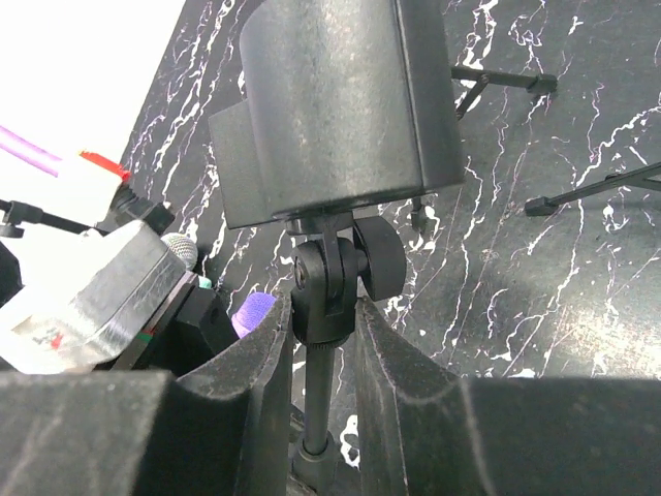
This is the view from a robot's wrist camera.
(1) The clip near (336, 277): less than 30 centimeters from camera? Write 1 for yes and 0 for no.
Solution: 1
